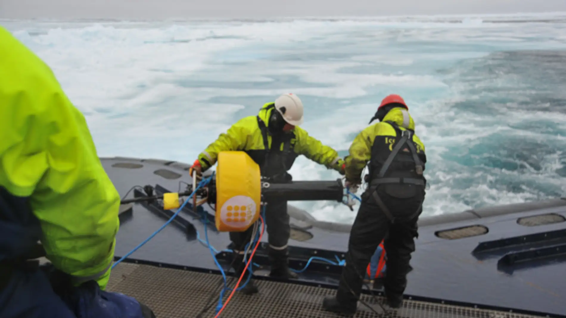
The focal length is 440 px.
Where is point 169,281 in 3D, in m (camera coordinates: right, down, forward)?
(-0.68, 0.73, 2.62)

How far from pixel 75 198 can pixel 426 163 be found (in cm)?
692

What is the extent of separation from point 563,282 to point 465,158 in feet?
16.5

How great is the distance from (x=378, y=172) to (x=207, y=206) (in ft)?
6.67

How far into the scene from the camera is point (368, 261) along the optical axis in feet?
7.46

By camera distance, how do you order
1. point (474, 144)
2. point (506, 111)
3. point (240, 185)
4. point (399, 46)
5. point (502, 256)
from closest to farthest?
1. point (240, 185)
2. point (502, 256)
3. point (474, 144)
4. point (506, 111)
5. point (399, 46)

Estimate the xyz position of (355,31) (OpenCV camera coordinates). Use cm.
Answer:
(567, -1002, 3431)

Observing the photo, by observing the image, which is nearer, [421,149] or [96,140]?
[421,149]

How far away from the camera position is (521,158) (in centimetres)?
725

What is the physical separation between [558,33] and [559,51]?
1171 cm

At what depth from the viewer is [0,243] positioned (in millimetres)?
803

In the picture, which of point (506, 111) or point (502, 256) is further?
point (506, 111)

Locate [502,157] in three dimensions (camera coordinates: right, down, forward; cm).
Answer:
(368, -2, 735)

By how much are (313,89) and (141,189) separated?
9.77m

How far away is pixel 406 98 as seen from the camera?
38.4 feet

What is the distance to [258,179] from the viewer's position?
2.04 metres

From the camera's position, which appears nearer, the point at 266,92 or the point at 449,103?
the point at 449,103

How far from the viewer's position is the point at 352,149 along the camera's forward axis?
7.50ft

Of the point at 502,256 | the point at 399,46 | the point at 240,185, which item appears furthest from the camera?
the point at 399,46

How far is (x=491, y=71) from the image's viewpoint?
14445 mm

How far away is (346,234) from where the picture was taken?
350 cm

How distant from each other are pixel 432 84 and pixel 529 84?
8.42 ft

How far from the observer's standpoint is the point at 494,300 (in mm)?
2465
